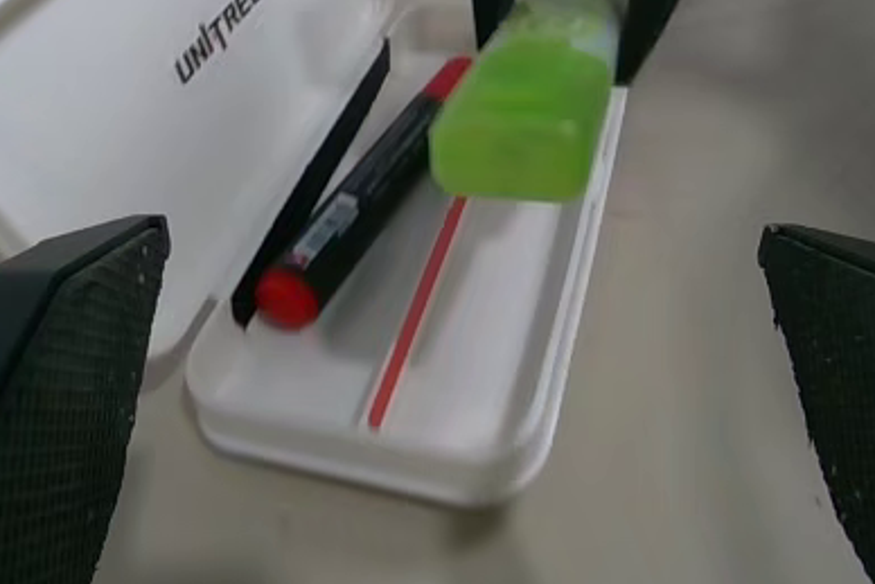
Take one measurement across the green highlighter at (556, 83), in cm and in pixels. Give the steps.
Real size: about 2.8 cm
Edges: (474, 61), (609, 97)
Size in pixels = sqrt((609 - 474)^2 + (97 - 61)^2) = 140 px
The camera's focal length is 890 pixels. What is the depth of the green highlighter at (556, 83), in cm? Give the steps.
Distance = focal length * real size / size in pixels = 890 * 2.8 / 140 = 17.8 cm
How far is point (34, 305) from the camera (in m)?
0.072
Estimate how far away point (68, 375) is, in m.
0.075
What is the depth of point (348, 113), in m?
0.285
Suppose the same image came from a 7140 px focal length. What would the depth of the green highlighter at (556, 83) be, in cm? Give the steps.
Distance = focal length * real size / size in pixels = 7140 * 2.8 / 140 = 142.8 cm
